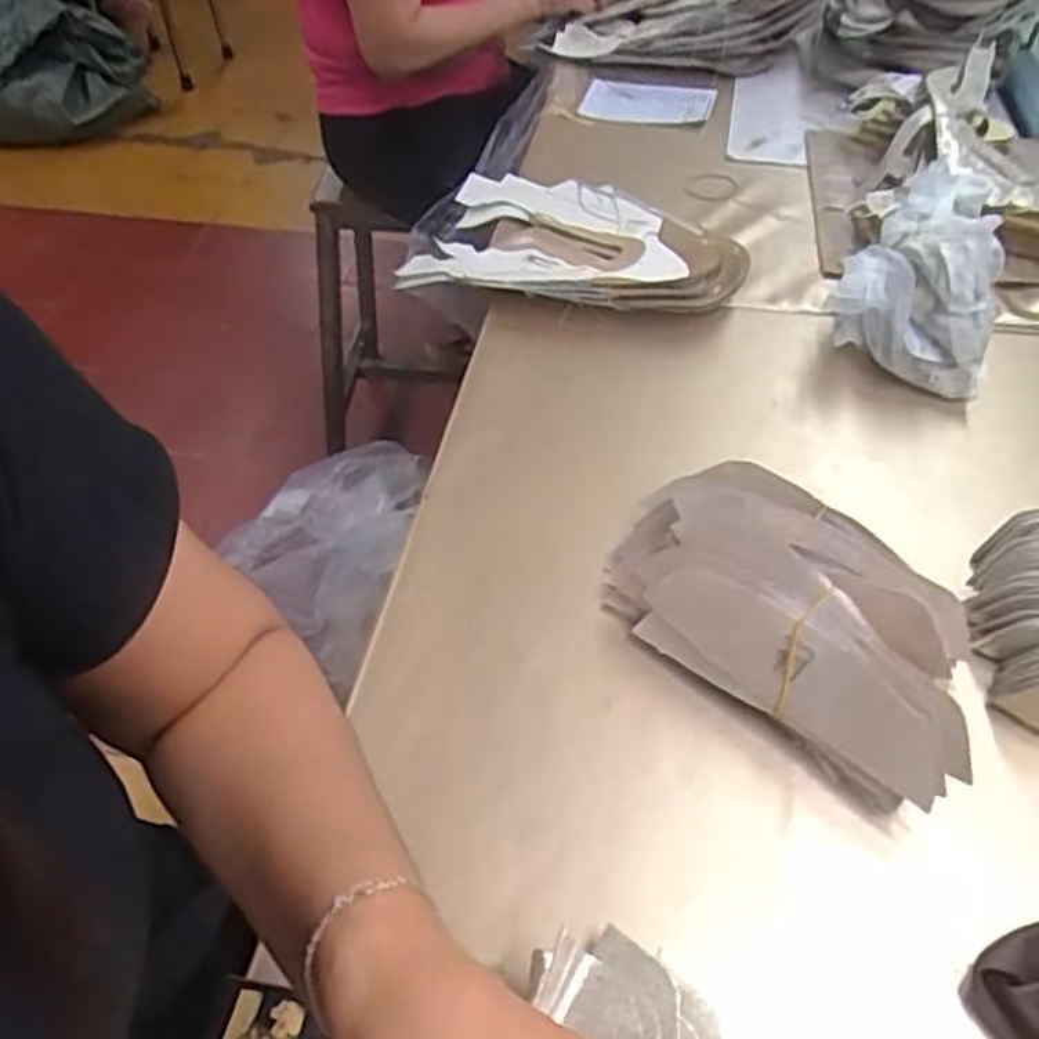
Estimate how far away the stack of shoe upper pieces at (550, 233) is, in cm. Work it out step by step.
Edges: (429, 238), (749, 269)
Actual size ~ 29.3 cm
Size in pixels = sqrt((749 - 429)**2 + (269 - 238)**2) = 321 px
Focal length ~ 880 px
Depth = focal length * actual size / size in pixels = 880 * 29.3 / 321 = 80.3 cm
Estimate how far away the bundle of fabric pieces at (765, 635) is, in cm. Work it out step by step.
Edges: (625, 535), (971, 779)
Actual size ~ 23.6 cm
Size in pixels = sqrt((971 - 625)**2 + (779 - 535)**2) = 423 px
Depth = focal length * actual size / size in pixels = 880 * 23.6 / 423 = 49.1 cm
